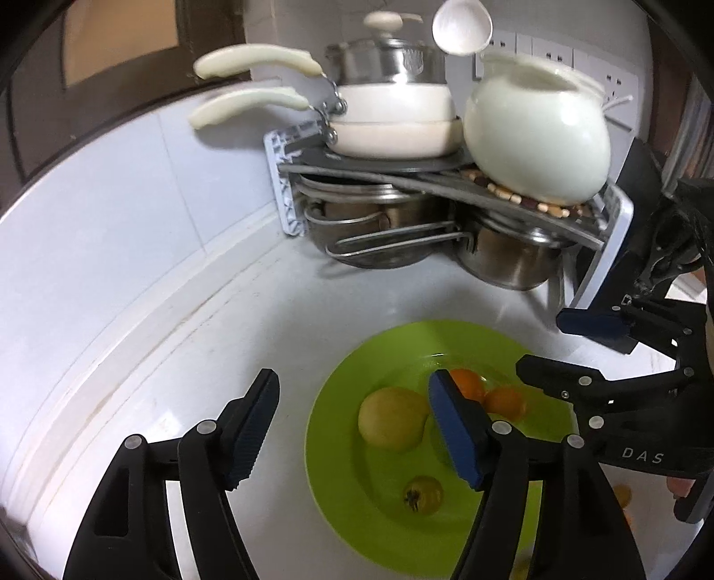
1. Along the viewing direction, how far away is the spot at (424,272), in cm? Return JSON.
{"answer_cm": 33.2}
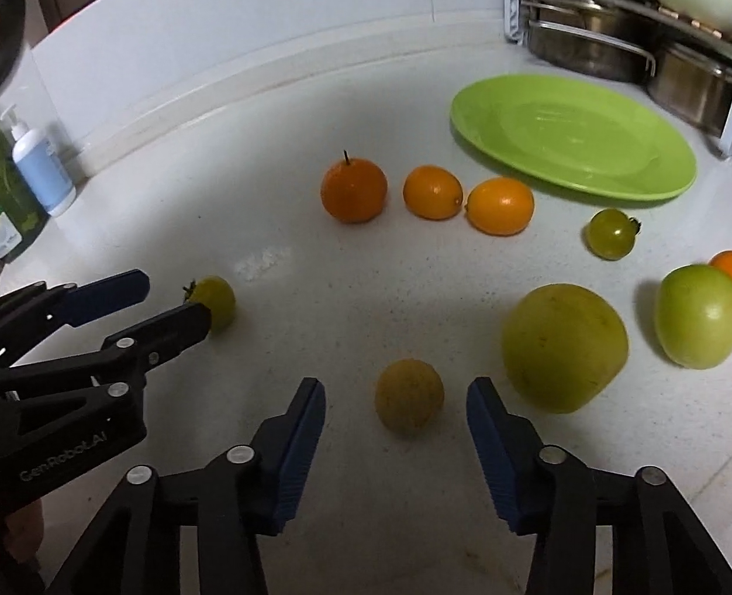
2. Along the viewing direction, how far away is the spot at (408,566), in cm? Return JSON.
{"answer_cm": 10.4}
